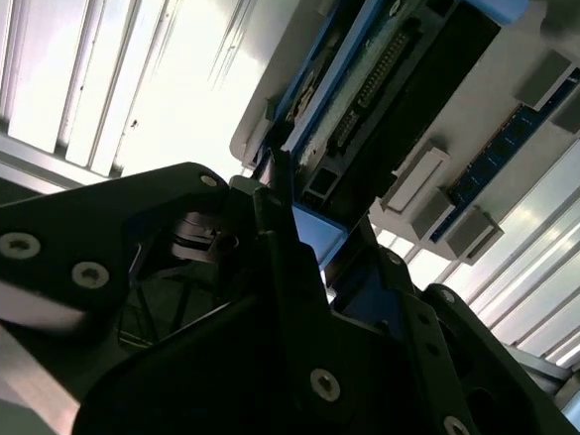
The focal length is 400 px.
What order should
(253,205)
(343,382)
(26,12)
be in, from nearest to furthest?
1. (343,382)
2. (253,205)
3. (26,12)

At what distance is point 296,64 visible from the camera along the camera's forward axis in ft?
0.81

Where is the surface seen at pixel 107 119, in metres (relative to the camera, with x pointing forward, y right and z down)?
(0.268, -0.126, -0.068)

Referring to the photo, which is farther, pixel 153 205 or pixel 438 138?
pixel 438 138

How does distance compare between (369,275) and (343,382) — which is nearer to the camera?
(343,382)

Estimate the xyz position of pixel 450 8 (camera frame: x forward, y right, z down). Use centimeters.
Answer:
(9.3, 3.8, -5.0)

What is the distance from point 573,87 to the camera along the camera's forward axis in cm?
22.6

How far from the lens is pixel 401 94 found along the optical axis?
0.339 ft

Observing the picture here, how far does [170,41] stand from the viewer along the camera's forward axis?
0.796ft

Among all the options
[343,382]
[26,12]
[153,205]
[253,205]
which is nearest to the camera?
[343,382]

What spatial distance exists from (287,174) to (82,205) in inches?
2.62

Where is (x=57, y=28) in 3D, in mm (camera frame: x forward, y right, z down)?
(237, -143, -117)

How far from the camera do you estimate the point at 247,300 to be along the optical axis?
0.08 metres

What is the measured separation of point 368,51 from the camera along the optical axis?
11.1cm

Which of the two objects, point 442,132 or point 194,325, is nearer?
point 194,325

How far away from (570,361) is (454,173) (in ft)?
0.89

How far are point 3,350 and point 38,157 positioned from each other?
266 millimetres

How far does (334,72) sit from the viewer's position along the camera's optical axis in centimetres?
12.8

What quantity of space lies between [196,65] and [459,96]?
0.560ft

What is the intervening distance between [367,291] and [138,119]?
0.714ft

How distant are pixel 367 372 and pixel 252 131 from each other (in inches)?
8.15

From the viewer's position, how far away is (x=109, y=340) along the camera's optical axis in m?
0.07

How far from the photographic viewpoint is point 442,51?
0.10 metres
